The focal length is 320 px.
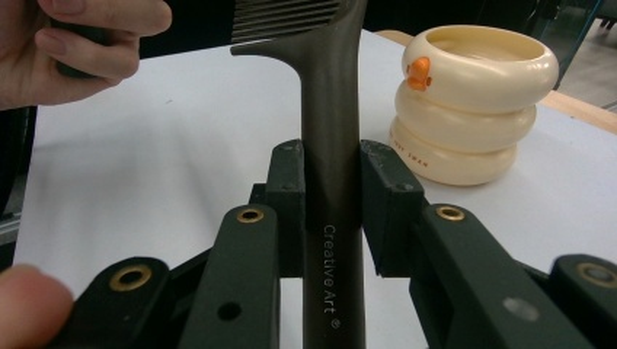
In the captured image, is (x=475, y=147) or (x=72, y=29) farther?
(x=475, y=147)

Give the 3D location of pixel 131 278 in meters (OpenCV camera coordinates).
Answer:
(-0.034, 0.020, 0.060)

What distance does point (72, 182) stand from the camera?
26.0 cm

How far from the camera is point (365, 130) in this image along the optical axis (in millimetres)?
318

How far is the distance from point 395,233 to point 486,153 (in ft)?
0.64

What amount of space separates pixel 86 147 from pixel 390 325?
0.999 feet

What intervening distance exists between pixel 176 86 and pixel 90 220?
22.0cm

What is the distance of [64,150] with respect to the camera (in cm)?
29.4

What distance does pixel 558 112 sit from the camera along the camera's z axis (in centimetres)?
34.9

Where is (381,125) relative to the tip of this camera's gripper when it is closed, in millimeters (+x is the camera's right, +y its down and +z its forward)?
(67, -56, 212)

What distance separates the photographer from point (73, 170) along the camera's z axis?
10.68 inches

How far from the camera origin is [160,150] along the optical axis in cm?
29.3

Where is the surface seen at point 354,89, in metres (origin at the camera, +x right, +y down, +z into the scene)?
(0.014, -0.025, 0.094)

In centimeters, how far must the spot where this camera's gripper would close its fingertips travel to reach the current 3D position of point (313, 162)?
2.4

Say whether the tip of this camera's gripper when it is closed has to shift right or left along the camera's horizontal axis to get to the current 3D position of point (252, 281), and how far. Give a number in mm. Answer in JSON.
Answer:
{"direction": "left", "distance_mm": 18}

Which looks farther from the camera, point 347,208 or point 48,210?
point 48,210

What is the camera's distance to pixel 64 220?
0.750 feet

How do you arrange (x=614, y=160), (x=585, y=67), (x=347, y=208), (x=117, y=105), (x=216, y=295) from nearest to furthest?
(x=216, y=295)
(x=347, y=208)
(x=614, y=160)
(x=117, y=105)
(x=585, y=67)

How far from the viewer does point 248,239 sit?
0.07 meters

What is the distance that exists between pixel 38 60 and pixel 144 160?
10.9 cm

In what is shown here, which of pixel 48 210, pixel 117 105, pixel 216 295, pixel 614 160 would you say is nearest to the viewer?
pixel 216 295

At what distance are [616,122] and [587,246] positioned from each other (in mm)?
257

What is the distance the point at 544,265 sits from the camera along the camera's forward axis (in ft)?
0.65

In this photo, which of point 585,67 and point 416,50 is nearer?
point 416,50

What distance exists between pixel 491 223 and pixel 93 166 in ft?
1.07

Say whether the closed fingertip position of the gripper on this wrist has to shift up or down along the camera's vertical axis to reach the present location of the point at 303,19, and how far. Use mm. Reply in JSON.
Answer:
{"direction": "up", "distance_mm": 55}

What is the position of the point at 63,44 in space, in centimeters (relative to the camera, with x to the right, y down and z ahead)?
(-13.2, -7.0, 17.0)
